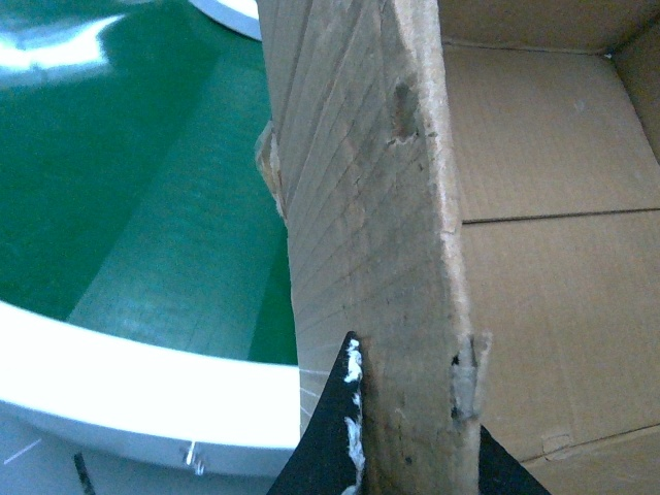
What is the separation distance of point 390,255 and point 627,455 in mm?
267

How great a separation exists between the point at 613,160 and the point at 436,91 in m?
0.346

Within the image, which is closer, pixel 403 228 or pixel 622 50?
pixel 403 228

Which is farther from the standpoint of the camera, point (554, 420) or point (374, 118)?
point (554, 420)

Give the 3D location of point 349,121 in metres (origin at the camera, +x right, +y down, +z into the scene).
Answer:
(0.002, -0.032, 0.097)

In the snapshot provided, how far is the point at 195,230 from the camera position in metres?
0.446

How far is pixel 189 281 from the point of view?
41.0 centimetres

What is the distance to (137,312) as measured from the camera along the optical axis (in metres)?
0.378

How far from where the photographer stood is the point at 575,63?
1.177 ft

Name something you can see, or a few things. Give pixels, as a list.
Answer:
- belt [134, 175]

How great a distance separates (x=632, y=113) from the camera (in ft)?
1.180

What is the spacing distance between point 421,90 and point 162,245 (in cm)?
41.1

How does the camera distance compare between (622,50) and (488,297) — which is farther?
(622,50)

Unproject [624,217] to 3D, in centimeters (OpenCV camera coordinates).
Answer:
(22.0, -3.1, 32.0)

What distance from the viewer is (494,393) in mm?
254

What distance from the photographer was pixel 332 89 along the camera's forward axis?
0.339ft

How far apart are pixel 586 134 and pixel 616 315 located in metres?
0.148

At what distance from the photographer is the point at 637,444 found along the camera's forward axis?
262 millimetres
